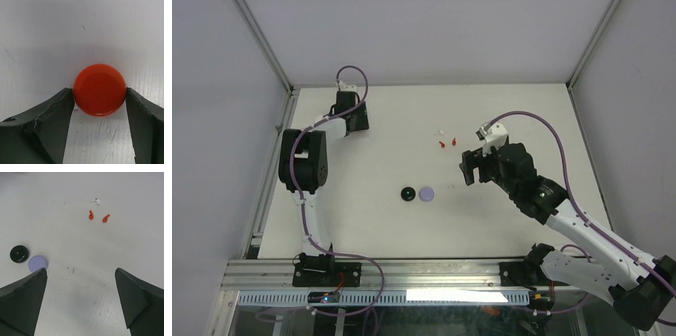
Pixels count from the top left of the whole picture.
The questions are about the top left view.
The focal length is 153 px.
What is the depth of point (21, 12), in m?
0.146
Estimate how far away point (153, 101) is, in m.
0.154
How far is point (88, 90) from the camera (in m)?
0.132
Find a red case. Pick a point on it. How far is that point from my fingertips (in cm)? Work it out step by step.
Where the fingertips would meet: at (98, 90), depth ≈ 14.9 cm
Red case: at (99, 90), depth ≈ 13.3 cm
Ahead = object depth − fingertip depth = 13.3 − 14.9 = -1.6 cm
Right of the fingertips ≈ 0.1 cm
Down from the fingertips ≈ -0.2 cm
Straight-line distance = √(ahead² + right² + down²) = √((-1.6)² + 0.1² + (-0.2)²) = 1.6 cm
